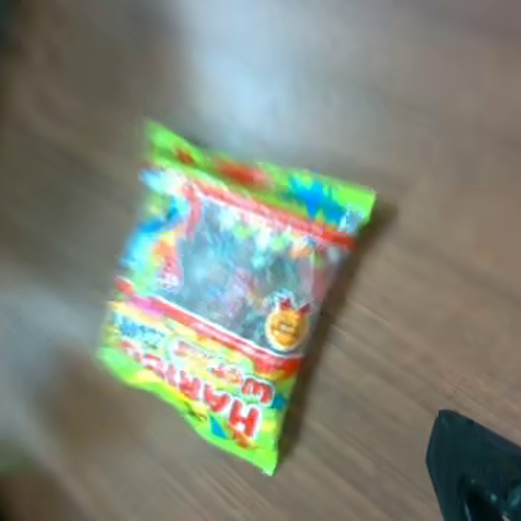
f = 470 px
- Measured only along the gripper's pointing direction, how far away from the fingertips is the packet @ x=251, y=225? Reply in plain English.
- Along the gripper's pointing direction, the packet lies ahead of the fingertips by 0.171m.
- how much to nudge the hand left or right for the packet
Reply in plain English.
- Lining my fingers up with the packet takes a sideways move of 0.025m to the right.
